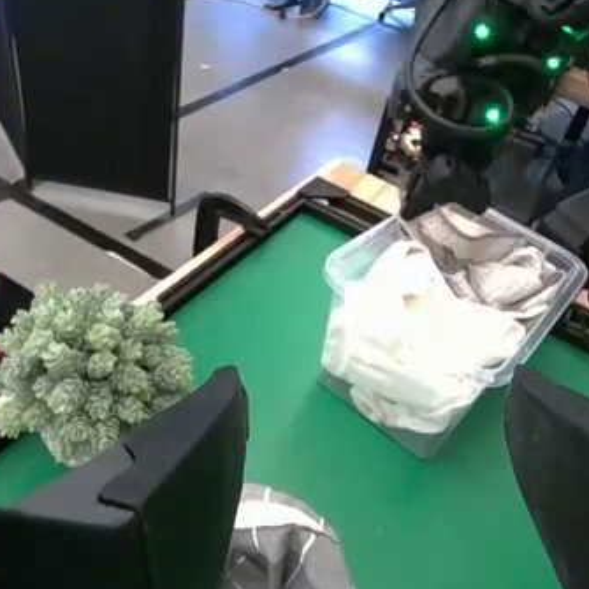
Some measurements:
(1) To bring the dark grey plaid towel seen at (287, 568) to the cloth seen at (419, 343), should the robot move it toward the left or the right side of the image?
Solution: Right
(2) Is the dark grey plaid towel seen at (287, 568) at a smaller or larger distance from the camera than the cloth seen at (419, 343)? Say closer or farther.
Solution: Closer
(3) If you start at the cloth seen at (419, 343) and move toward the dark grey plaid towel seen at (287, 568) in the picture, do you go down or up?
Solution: Down
